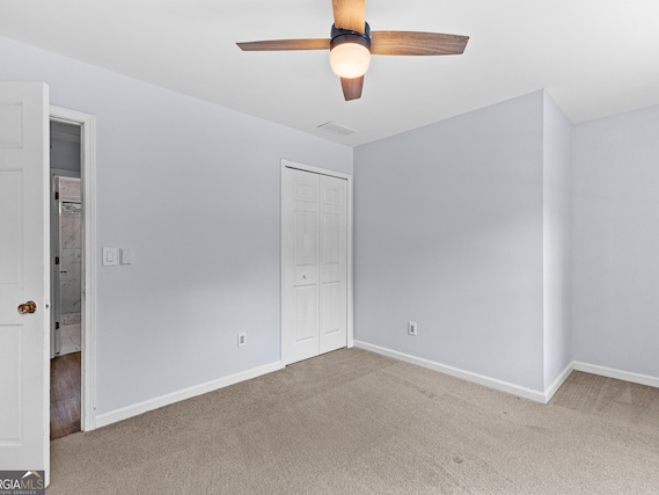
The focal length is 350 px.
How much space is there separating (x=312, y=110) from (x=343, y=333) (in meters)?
2.53

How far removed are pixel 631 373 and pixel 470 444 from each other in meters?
2.08

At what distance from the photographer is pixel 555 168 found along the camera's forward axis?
2.95 metres

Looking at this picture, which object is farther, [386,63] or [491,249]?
[491,249]

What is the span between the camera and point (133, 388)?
2.59 m

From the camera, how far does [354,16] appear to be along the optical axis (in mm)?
1439

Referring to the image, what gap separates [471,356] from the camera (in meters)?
3.13

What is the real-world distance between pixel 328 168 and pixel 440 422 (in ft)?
9.08

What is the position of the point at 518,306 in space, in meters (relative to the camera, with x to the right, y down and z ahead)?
(1.57, 0.49, 2.83)

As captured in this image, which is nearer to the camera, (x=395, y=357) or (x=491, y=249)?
(x=491, y=249)

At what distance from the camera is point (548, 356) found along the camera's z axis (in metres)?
2.77

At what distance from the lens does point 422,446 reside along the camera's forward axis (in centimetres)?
213

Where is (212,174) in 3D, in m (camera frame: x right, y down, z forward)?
(-1.00, -0.63, 3.01)

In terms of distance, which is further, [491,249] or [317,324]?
[317,324]

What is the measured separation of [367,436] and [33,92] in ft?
8.94

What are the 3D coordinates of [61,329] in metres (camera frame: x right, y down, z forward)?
(-3.24, 1.00, 4.33)

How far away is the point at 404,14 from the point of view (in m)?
1.84

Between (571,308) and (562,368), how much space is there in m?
0.63

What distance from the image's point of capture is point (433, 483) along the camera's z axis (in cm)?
180

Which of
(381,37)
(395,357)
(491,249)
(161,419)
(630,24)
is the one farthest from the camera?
(395,357)

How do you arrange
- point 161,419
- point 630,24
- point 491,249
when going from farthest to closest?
point 491,249 → point 161,419 → point 630,24

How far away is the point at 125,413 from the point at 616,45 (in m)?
4.06

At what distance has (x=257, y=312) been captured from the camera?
3337 millimetres
